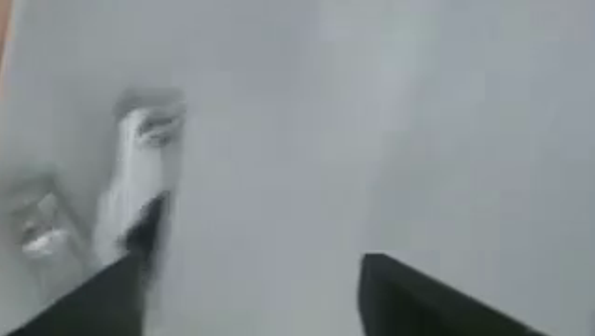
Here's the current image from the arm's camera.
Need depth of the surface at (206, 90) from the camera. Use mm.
Maybe 172 mm.
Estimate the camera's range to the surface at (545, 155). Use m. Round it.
The camera is 0.25 m from the surface at (545, 155).
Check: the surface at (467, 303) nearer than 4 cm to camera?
No.
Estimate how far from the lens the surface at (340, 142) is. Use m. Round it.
Looks like 0.20 m.
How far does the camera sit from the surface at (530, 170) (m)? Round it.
About 0.25 m.
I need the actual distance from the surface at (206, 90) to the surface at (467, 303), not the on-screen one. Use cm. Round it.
Roughly 11 cm.
